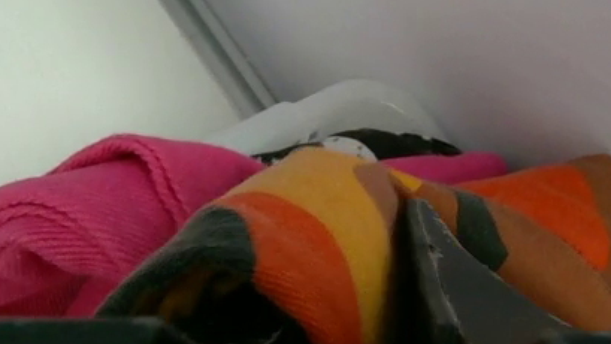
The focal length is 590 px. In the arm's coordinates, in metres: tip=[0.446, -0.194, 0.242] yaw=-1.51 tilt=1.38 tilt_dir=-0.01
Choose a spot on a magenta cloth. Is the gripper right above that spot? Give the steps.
Magenta cloth: pixel (42, 247)
Where the gripper would land: (378, 211)
Error right in the picture ~ -0.071 m
Error up in the picture ~ -0.020 m
Picture right, in the arm's axes = (cos(yaw), sin(yaw)) = (cos(-1.51), sin(-1.51)) = (0.061, -0.998)
Picture up, in the arm's axes = (-sin(yaw), cos(yaw)) = (0.998, 0.061)
Move = error right * picture right + error up * picture up = -0.071 * (0.061, -0.998) + (-0.020) * (0.998, 0.061) = (-0.024, 0.070) m
Goal = tip + move = (0.446, -0.194) + (-0.024, 0.070) = (0.422, -0.124) m
Length of the move = sqrt((-0.024)**2 + 0.070**2) = 0.074 m
Lined up (within 0.02 m)? 0.074 >= 0.02, so no
